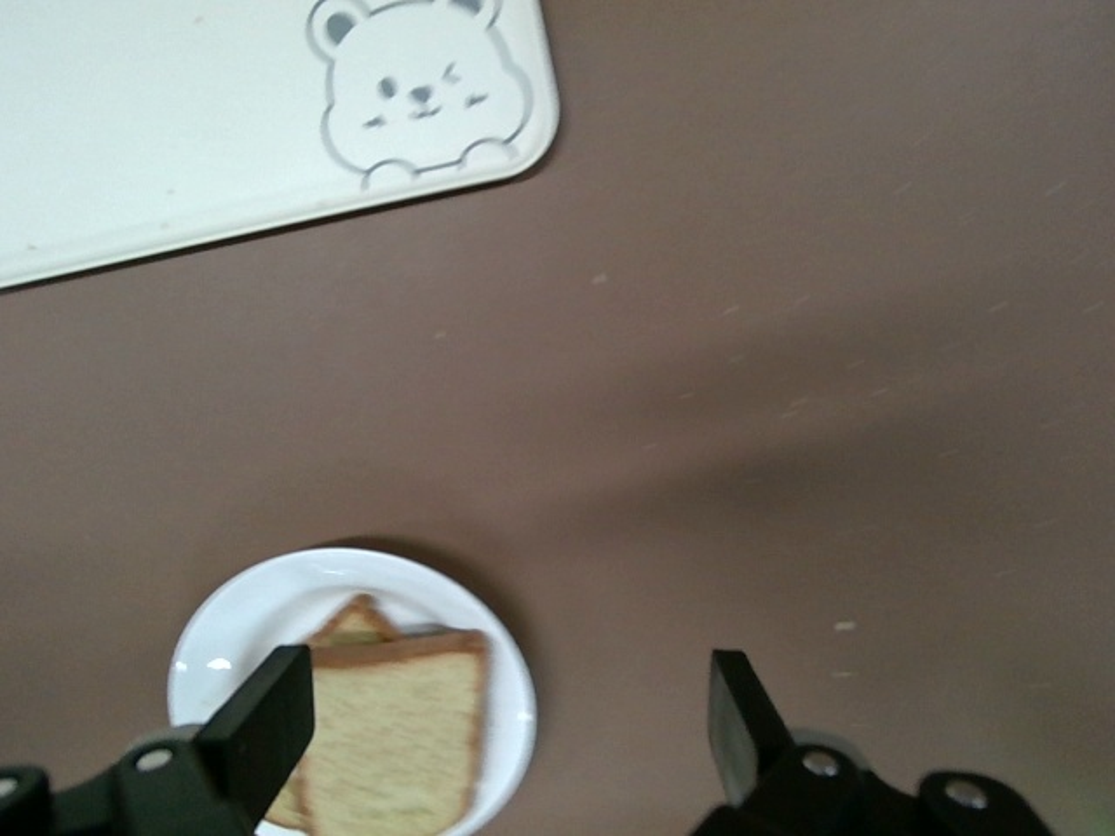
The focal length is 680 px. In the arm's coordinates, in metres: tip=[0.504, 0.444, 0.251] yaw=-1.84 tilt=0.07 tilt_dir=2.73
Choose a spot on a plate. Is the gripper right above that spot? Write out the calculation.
Plate: pixel (281, 600)
Spot straight below the gripper: (544, 439)
Gap right in the image ≈ -0.165 m
Gap up in the image ≈ -0.095 m
Image right, in the arm's axes = (cos(yaw), sin(yaw)) = (cos(-1.84), sin(-1.84)) = (-0.266, -0.964)
Image up, in the arm's axes = (-sin(yaw), cos(yaw)) = (0.964, -0.266)
Move = gap right · image right + gap up · image up = -0.165 · (-0.266, -0.964) + (-0.095) · (0.964, -0.266) = (-0.048, 0.184) m
Target = tip + move = (0.504, 0.444) + (-0.048, 0.184) = (0.456, 0.628) m
Length of the move = √((-0.048)² + 0.184²) = 0.190 m
Lined up (within 0.02 m)? 0.190 ≥ 0.02, so no
